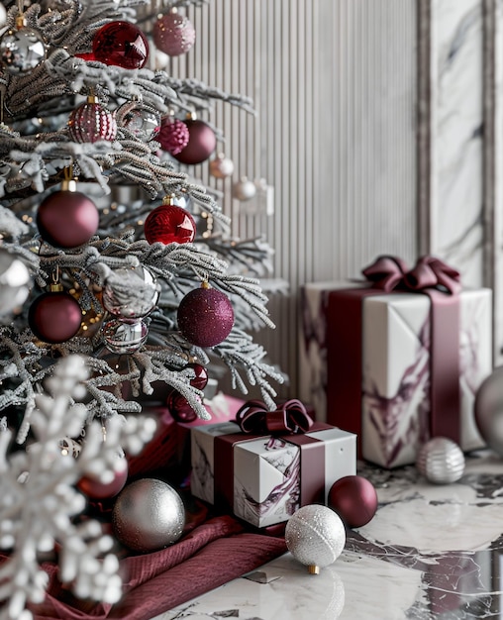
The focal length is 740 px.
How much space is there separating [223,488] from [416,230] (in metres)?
1.09

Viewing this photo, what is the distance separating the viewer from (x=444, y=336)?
149cm

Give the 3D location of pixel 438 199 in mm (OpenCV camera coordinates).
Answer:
(506, -299, 2004)

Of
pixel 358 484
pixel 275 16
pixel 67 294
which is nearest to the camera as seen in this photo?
pixel 67 294

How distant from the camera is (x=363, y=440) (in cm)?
150

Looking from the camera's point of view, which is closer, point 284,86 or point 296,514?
point 296,514

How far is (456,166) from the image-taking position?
80.1 inches

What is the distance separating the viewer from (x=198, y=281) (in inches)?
47.6

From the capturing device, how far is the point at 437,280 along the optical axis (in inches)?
60.4

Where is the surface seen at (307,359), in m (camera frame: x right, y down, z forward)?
(0.13, 0.11, 1.66)

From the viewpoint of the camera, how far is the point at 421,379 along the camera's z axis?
4.83 feet

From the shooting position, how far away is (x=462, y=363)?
1.54 m

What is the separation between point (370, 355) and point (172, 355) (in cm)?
53

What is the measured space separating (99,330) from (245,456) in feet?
0.95

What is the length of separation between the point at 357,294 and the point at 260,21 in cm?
65

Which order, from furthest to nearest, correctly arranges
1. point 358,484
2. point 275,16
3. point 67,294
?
point 275,16, point 358,484, point 67,294

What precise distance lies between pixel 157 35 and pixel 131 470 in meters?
0.73

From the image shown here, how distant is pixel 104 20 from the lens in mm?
1004

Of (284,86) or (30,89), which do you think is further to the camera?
(284,86)

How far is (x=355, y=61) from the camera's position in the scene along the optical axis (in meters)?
1.81

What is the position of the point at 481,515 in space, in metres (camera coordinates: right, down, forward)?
(0.39, 0.34, 1.24)

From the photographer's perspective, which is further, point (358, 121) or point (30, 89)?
point (358, 121)

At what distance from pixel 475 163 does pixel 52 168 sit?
129 cm
